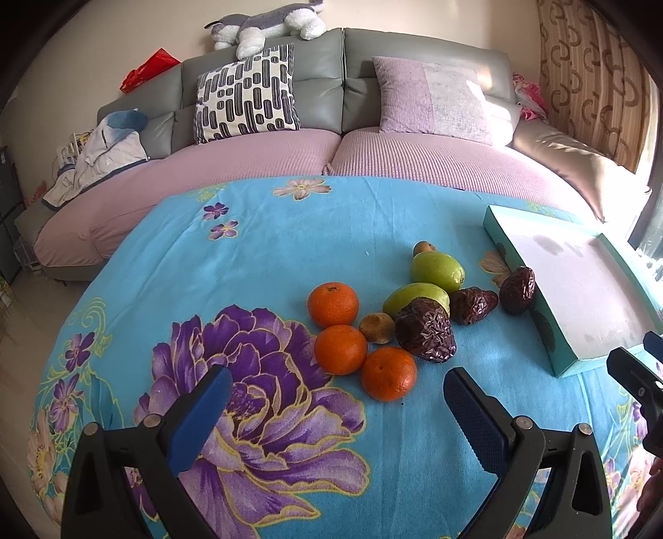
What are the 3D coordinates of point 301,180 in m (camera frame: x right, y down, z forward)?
(-0.056, -0.184, 0.388)

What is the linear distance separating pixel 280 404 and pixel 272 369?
0.027 m

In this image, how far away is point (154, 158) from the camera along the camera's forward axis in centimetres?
85.3

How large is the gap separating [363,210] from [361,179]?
0.102 metres

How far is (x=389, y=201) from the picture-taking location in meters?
0.334

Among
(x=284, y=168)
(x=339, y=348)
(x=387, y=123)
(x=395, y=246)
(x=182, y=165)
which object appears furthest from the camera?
(x=387, y=123)

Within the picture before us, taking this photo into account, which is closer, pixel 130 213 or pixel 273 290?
pixel 273 290

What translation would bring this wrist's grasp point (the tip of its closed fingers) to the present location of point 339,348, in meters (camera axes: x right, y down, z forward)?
(0.002, 0.000, 0.026)

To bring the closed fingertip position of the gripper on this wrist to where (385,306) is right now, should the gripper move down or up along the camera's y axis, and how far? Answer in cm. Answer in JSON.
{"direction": "up", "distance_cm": 2.4}

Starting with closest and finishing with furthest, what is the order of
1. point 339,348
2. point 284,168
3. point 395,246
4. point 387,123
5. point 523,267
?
1. point 339,348
2. point 523,267
3. point 395,246
4. point 284,168
5. point 387,123

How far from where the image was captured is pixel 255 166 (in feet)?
1.576

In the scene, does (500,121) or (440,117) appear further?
(500,121)

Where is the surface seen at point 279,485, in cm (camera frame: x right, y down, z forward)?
(-3.3, 11.4, 11.6)

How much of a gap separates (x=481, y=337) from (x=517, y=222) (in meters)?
0.217

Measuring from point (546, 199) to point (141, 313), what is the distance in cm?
73.3

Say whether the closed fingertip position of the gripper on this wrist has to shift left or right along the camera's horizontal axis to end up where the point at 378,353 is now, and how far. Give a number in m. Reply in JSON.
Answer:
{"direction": "right", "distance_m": 0.027}

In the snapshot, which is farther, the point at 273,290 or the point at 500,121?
the point at 500,121

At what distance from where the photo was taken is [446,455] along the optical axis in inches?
4.92

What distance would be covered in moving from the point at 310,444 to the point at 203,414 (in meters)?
0.084

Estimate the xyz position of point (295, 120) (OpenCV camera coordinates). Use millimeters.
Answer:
(-136, -578, 703)

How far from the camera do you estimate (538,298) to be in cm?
17.9

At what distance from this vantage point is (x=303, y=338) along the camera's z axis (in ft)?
0.625

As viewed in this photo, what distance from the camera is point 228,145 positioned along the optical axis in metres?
0.614

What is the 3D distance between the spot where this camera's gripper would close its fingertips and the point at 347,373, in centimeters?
3.6

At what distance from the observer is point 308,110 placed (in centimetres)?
75.3

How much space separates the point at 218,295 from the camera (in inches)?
8.69

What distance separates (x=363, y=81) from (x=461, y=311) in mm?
977
